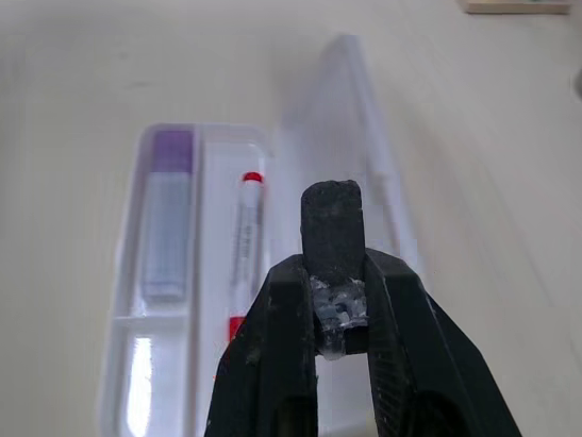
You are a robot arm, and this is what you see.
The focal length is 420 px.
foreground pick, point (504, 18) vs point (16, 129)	point (16, 129)
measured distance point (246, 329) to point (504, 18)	19.8in
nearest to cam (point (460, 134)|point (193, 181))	point (193, 181)
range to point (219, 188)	10.7in
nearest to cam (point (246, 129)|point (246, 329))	point (246, 329)
